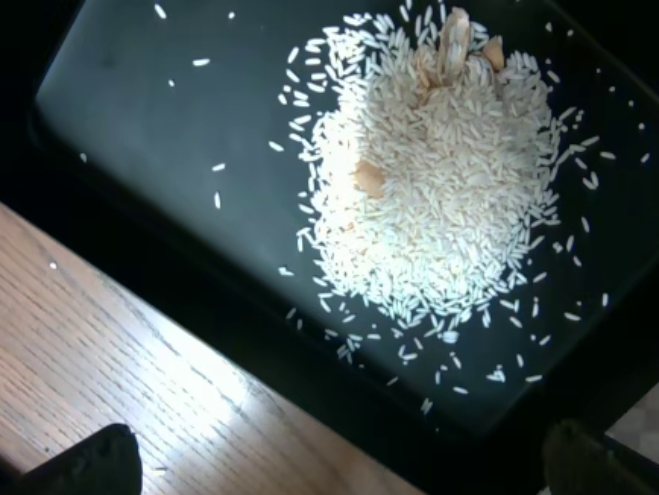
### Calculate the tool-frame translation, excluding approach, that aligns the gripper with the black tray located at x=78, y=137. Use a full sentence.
To point right at the black tray located at x=78, y=137, I need to shift 10.9 centimeters to the left and 3.4 centimeters up.

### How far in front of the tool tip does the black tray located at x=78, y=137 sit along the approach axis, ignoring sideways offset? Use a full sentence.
Depth-wise, along the approach, the black tray located at x=78, y=137 lies in front of the fingers by 13.9 centimeters.

